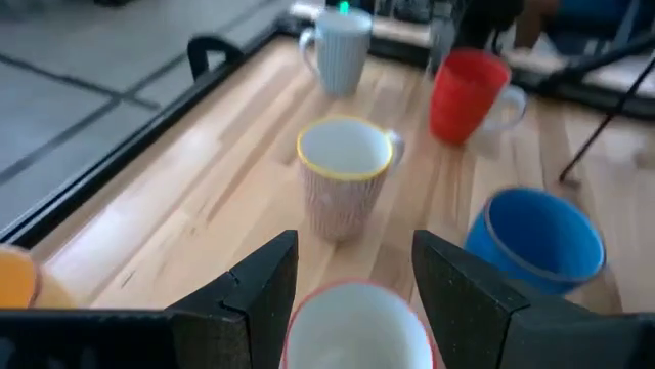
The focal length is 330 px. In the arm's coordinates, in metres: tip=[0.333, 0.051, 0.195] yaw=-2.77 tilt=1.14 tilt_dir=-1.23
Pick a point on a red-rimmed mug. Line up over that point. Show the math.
Red-rimmed mug: at (358, 329)
Spot straight below the gripper: below the picture
Offset right in the picture ≈ 0.014 m
Offset up in the picture ≈ 0.019 m
Picture right, in the arm's axes = (cos(yaw), sin(yaw)) = (cos(-2.77), sin(-2.77)) = (-0.932, -0.363)
Picture up, in the arm's axes = (-sin(yaw), cos(yaw)) = (0.363, -0.932)
Move = offset right · picture right + offset up · picture up = 0.014 · (-0.932, -0.363) + 0.019 · (0.363, -0.932) = (-0.006, -0.023) m
Goal = tip + move = (0.333, 0.051) + (-0.006, -0.023) = (0.327, 0.028) m
Distance to move = √((-0.006)² + (-0.023)²) = 0.024 m
Lined up before moving (within 0.02 m)? 0.024 ≥ 0.02, so no
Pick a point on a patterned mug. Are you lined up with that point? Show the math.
Patterned mug: at (351, 152)
Spot straight below the gripper: below the picture
Offset right in the picture ≈ 0.017 m
Offset up in the picture ≈ 0.190 m
Picture right, in the arm's axes = (cos(yaw), sin(yaw)) = (cos(-2.77), sin(-2.77)) = (-0.932, -0.363)
Picture up, in the arm's axes = (-sin(yaw), cos(yaw)) = (0.363, -0.932)
Move = offset right · picture right + offset up · picture up = 0.017 · (-0.932, -0.363) + 0.190 · (0.363, -0.932) = (0.053, -0.183) m
Goal = tip + move = (0.333, 0.051) + (0.053, -0.183) = (0.386, -0.132) m
Distance to move = √(0.053² + (-0.183)²) = 0.191 m
Lined up (within 0.02 m)? 0.191 ≥ 0.02, so no
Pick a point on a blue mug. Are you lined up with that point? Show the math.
Blue mug: at (533, 236)
Spot straight below the gripper: below the picture
Offset right in the picture ≈ 0.179 m
Offset up in the picture ≈ 0.113 m
Picture right, in the arm's axes = (cos(yaw), sin(yaw)) = (cos(-2.77), sin(-2.77)) = (-0.932, -0.363)
Picture up, in the arm's axes = (-sin(yaw), cos(yaw)) = (0.363, -0.932)
Move = offset right · picture right + offset up · picture up = 0.179 · (-0.932, -0.363) + 0.113 · (0.363, -0.932) = (-0.126, -0.170) m
Goal = tip + move = (0.333, 0.051) + (-0.126, -0.170) = (0.207, -0.119) m
Distance to move = √((-0.126)² + (-0.170)²) = 0.212 m
Lined up (within 0.02 m)? 0.212 ≥ 0.02, so no
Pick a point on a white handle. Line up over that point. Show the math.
White handle: at (513, 97)
Spot straight below the gripper: below the picture
Offset right in the picture ≈ 0.224 m
Offset up in the picture ≈ 0.303 m
Picture right, in the arm's axes = (cos(yaw), sin(yaw)) = (cos(-2.77), sin(-2.77)) = (-0.932, -0.363)
Picture up, in the arm's axes = (-sin(yaw), cos(yaw)) = (0.363, -0.932)
Move = offset right · picture right + offset up · picture up = 0.224 · (-0.932, -0.363) + 0.303 · (0.363, -0.932) = (-0.099, -0.364) m
Goal = tip + move = (0.333, 0.051) + (-0.099, -0.364) = (0.234, -0.313) m
Distance to move = √((-0.099)² + (-0.364)²) = 0.377 m
Lined up before moving (within 0.02 m)? 0.377 ≥ 0.02, so no
